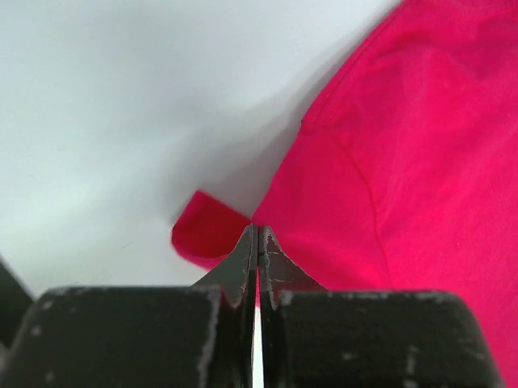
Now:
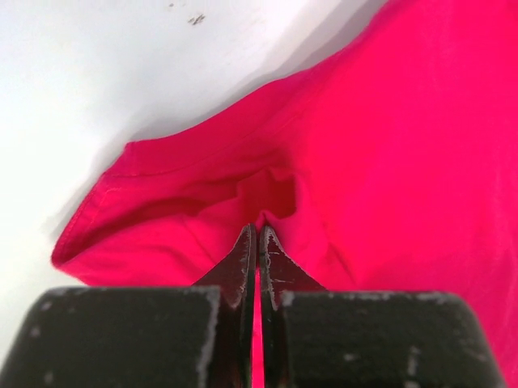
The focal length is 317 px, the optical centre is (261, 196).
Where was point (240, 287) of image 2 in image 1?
on the gripper
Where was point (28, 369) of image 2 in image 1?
on the gripper
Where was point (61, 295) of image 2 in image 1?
on the gripper
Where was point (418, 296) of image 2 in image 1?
on the gripper
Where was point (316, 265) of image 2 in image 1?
[440, 182]
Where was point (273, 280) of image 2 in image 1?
on the gripper
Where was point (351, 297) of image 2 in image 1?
on the gripper
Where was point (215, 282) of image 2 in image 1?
on the gripper
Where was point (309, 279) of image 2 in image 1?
on the gripper
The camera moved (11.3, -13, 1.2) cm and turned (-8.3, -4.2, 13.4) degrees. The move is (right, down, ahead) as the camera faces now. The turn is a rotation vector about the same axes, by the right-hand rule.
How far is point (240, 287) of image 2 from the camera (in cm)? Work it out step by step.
Same point in image 1: it moves with the camera, so can't triangulate
Estimated depth ≈ 7.9 cm
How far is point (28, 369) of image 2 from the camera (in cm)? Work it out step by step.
Same point in image 1: it moves with the camera, so can't triangulate
Estimated depth ≈ 3.0 cm
